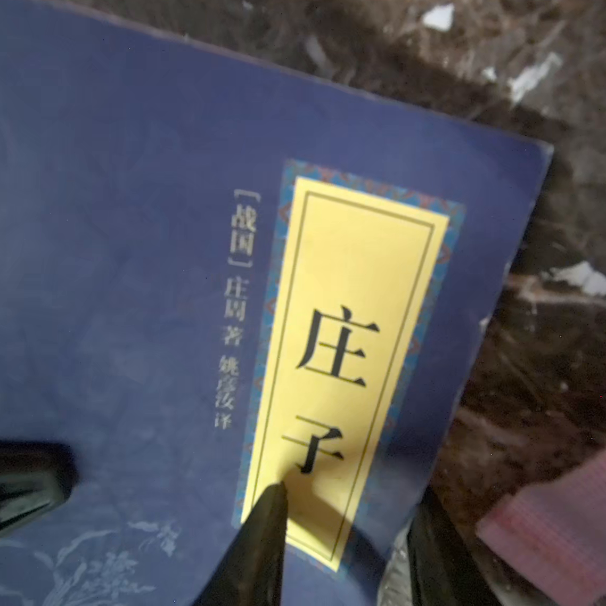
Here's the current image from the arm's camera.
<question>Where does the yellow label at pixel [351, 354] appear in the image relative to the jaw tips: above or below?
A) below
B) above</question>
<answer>B)</answer>
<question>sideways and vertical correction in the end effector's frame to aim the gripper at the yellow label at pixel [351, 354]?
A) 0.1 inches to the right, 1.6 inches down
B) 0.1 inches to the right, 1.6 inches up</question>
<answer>B)</answer>
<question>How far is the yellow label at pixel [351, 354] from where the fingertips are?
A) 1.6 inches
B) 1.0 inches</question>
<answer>A)</answer>
